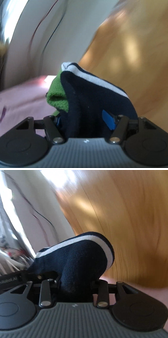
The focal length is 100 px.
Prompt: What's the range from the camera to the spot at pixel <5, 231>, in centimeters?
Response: 67.6

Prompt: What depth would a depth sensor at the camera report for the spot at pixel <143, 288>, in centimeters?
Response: 21.7

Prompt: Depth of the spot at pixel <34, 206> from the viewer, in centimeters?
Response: 43.6

